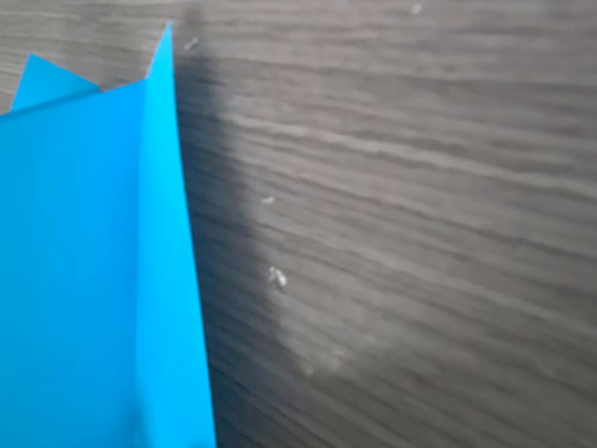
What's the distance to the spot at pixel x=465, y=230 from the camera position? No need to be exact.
about 7 cm
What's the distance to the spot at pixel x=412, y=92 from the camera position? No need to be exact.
about 7 cm
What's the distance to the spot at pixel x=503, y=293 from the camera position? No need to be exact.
about 7 cm
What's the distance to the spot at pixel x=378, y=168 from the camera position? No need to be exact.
about 8 cm
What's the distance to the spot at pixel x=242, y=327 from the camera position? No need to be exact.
about 9 cm
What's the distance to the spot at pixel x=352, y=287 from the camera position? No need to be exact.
about 8 cm
